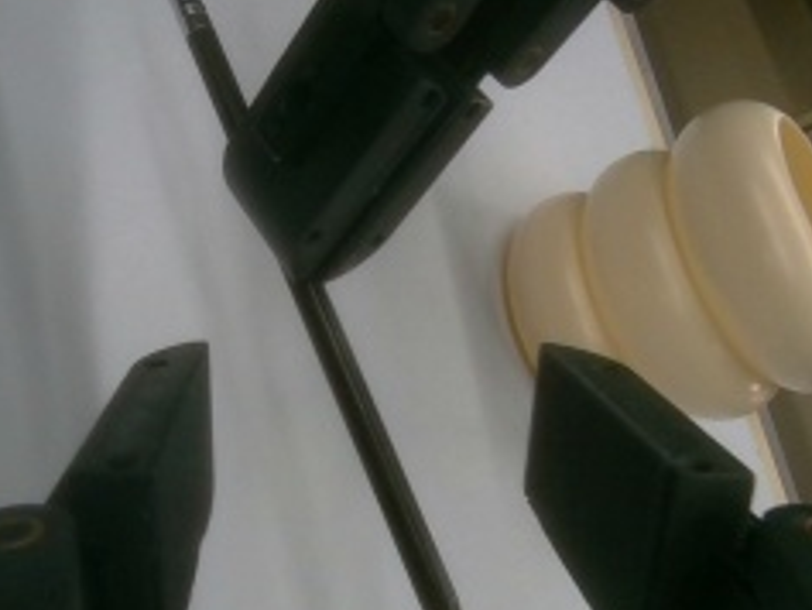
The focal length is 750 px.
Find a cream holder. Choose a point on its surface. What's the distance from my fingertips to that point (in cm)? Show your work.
Where the fingertips would meet: pixel (363, 392), depth: about 11.2 cm
Cream holder: pixel (690, 272), depth: about 23.1 cm
Forward = object depth - fingertip depth = 23.1 - 11.2 = 11.9 cm
Right of the fingertips: about 11.1 cm
Down from the fingertips: about -3.0 cm
Total distance = sqrt(forward^2 + right^2 + down^2) = sqrt(11.9^2 + 11.1^2 + (-3.0)^2) = 16.5 cm
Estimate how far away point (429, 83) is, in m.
0.105
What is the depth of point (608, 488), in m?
0.086
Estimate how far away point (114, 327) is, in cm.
16.3
